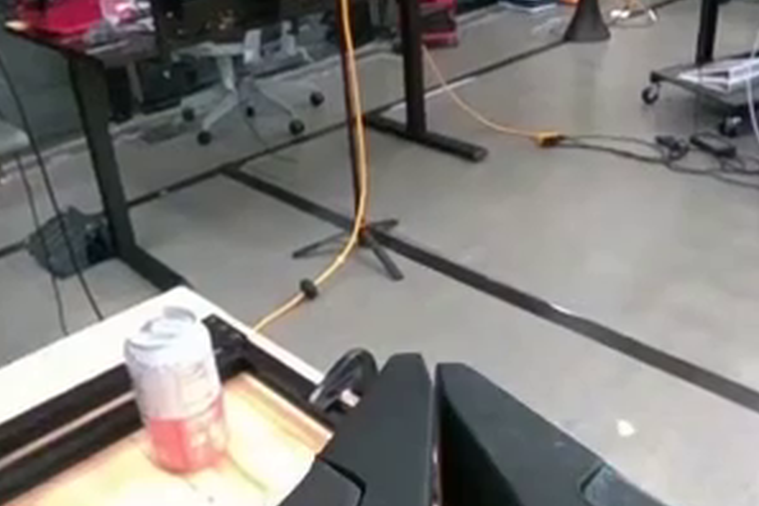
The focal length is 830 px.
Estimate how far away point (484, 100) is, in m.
4.024
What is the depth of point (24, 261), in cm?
285.9
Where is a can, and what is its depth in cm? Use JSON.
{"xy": [169, 361], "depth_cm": 60.9}
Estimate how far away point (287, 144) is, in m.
3.698
